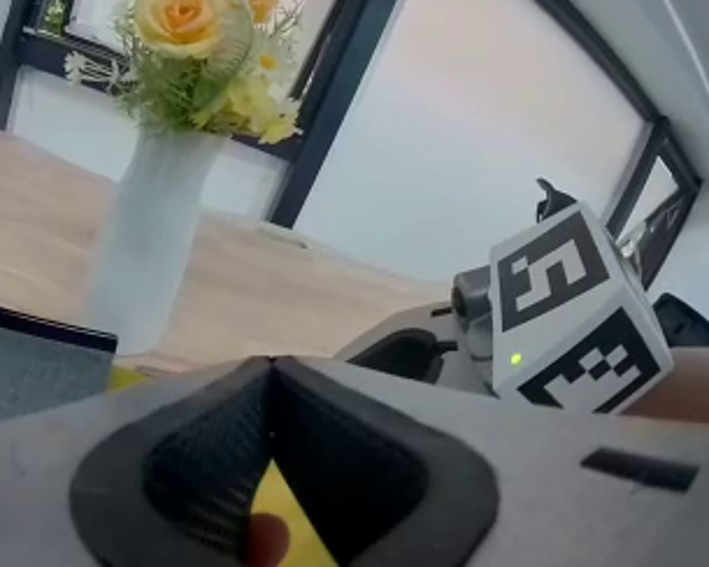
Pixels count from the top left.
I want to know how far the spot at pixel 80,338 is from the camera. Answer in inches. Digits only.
8.4
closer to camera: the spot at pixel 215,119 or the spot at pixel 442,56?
spot at pixel 215,119
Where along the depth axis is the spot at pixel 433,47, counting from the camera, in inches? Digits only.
38.2
